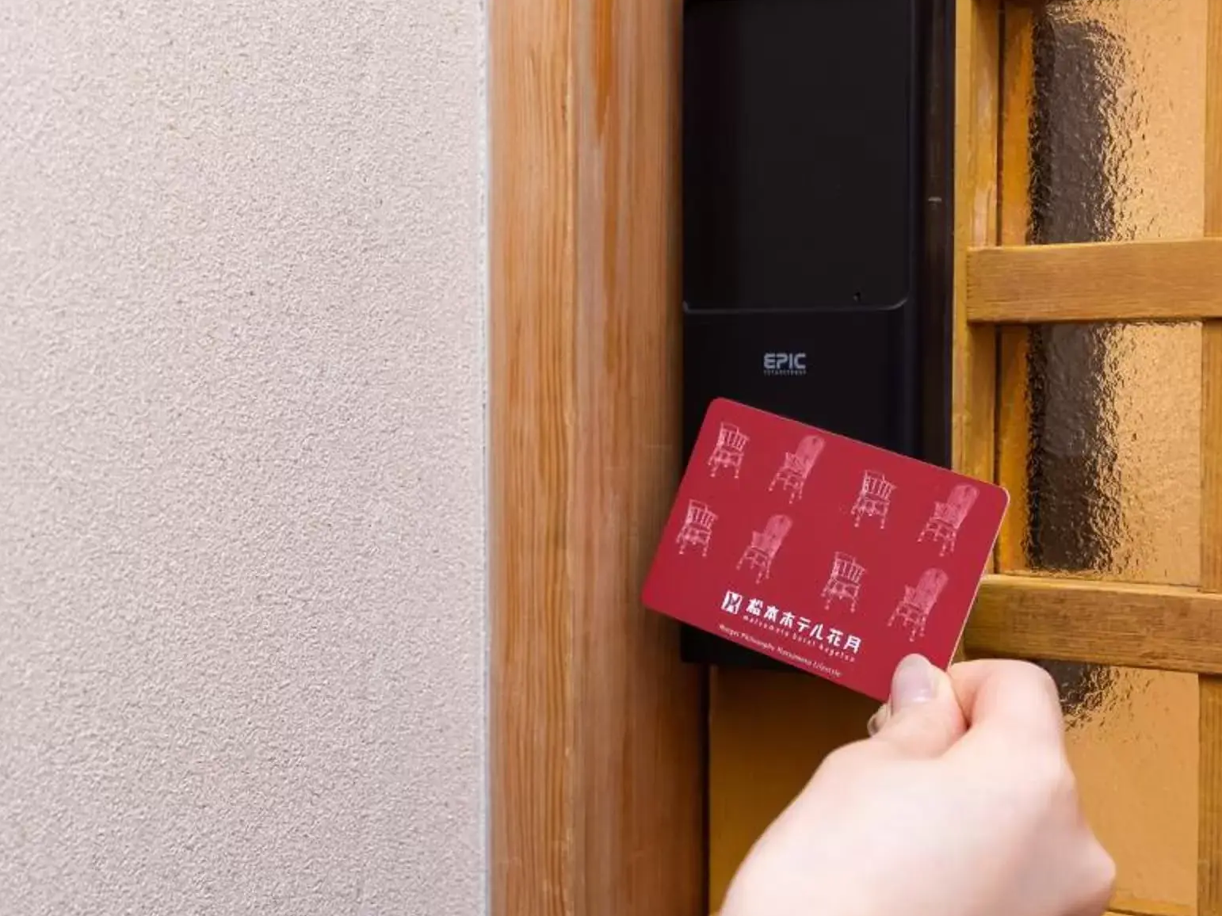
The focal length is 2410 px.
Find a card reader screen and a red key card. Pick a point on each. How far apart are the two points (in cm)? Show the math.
Card reader screen: pixel (800, 148), depth ≈ 66.9 cm
Red key card: pixel (823, 547), depth ≈ 64.4 cm
Gap across the image ≈ 11.0 cm
Depth gap = 66.9 - 64.4 = 2.5 cm
Straight-line distance = √(gap across the image² + depth gap²) = √(11.0² + 2.5²) = 11.3 cm
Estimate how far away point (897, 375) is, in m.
0.651
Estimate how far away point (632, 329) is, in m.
0.680
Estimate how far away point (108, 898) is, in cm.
58.5
